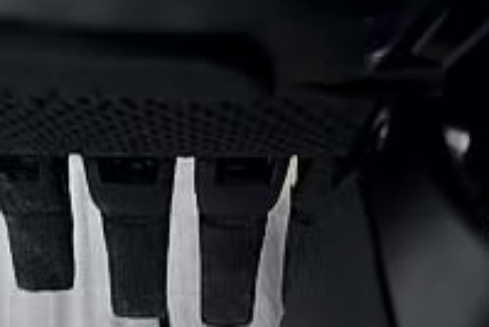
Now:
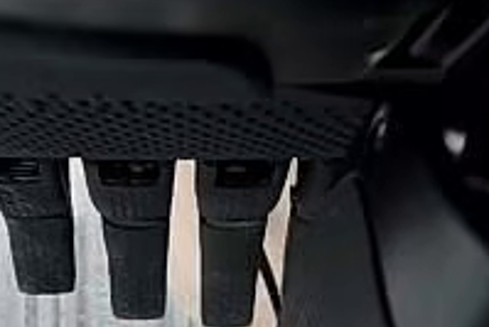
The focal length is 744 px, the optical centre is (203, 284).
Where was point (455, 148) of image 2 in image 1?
on the gripper
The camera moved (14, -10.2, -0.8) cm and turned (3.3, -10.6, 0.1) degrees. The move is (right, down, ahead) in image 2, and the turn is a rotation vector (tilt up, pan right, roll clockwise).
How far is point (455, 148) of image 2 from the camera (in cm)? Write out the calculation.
Match in image 1: it moves with the camera, so can't triangulate
Depth by eye ≈ 6.1 cm
